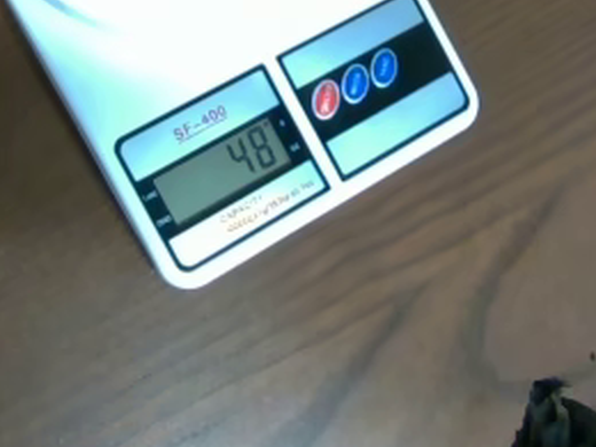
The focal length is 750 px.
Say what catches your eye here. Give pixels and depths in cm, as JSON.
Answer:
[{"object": "scale", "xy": [225, 106], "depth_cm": 27.9}]

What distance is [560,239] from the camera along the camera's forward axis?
34.0 centimetres

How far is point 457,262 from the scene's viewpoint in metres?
0.323

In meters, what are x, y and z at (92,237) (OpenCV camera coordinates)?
(-0.079, 0.005, 0.278)

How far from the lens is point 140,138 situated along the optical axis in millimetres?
267

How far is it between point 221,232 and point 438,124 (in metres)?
0.102

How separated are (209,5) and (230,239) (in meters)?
0.088

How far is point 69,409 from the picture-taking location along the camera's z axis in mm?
267

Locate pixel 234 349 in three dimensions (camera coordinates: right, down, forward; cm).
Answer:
(-2.5, 4.8, 28.9)

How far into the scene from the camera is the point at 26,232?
270 millimetres

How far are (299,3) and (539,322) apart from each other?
0.539 feet

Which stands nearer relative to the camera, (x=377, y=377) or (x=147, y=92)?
(x=147, y=92)

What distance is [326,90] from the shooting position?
0.970 ft

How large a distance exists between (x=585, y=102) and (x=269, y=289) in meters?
0.171

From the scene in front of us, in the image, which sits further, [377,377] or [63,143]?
[377,377]

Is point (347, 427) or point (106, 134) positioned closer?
point (106, 134)

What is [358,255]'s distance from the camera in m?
0.310

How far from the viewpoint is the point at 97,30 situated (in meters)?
0.267
